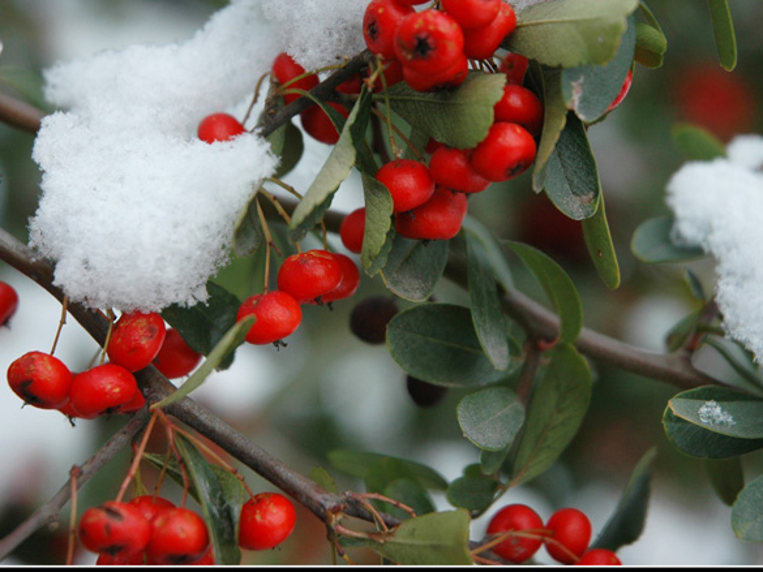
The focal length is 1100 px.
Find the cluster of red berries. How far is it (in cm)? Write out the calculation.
Location: (108, 375)
Edges: (20, 396), (187, 344)
Size in the image = √((187 - 20)² + (396 - 344)²) = 175 px
Real size ≈ 1.9 cm
Depth = focal length × real size / size in the image = 1100 × 1.9 / 175 = 11.9 cm
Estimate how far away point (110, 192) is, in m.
0.121
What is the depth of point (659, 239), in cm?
16.3
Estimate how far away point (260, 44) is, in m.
0.141
